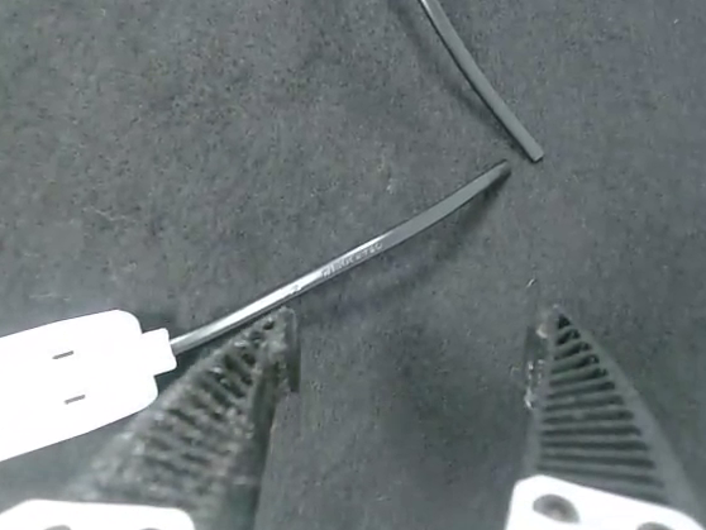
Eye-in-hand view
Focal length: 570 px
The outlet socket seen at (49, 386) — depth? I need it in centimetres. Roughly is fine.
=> 15
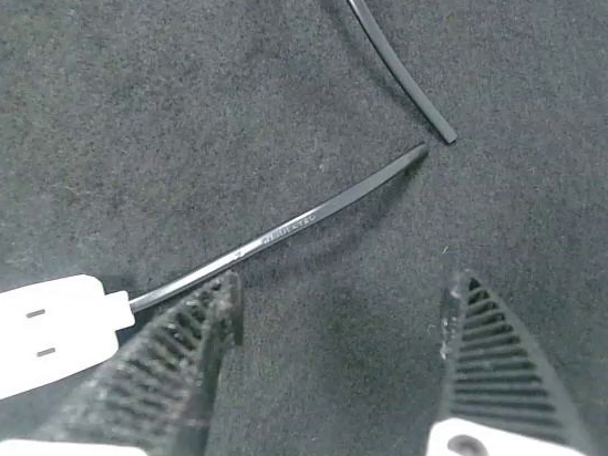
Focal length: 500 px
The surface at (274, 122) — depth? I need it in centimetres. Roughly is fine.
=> 19
